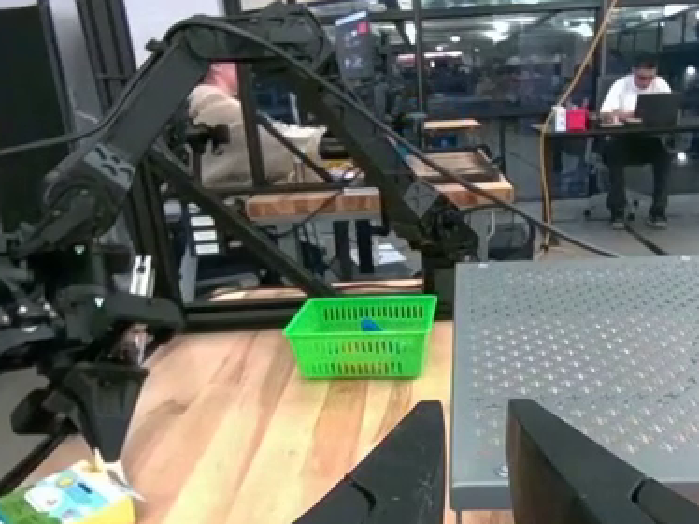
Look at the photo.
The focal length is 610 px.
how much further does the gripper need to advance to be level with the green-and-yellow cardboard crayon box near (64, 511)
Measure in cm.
25.0

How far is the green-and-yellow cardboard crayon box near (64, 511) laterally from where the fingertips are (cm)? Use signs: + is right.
-26.1

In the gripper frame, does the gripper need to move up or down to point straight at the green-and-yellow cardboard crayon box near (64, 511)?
down

